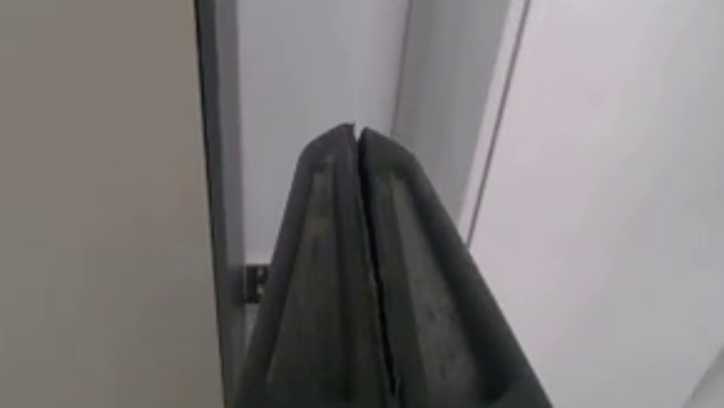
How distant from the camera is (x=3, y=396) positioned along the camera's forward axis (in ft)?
2.187

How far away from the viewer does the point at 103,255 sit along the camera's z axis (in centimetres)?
55.8

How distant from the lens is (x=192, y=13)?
43.5 cm

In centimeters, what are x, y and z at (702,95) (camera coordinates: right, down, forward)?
(20.0, -6.4, 49.8)

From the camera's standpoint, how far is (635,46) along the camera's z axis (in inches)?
18.48

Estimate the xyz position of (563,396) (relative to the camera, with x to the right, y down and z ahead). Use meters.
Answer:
(0.174, 0.168, 0.730)

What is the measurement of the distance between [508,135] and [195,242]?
223mm

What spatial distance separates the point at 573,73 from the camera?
48.0 cm

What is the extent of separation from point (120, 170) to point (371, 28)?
0.326m

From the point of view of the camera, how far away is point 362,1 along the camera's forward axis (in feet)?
2.401

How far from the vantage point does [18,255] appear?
0.550 m

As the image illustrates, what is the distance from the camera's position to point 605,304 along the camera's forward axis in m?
0.636

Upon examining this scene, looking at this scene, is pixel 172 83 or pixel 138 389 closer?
pixel 172 83

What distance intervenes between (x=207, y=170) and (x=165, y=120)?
5.0 centimetres

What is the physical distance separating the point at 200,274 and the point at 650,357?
0.377m

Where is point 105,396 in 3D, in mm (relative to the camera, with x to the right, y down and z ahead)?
(-219, 165, 680)

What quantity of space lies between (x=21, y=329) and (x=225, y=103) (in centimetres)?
25.4

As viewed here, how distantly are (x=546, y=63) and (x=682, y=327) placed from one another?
11.68 inches

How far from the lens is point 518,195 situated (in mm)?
547
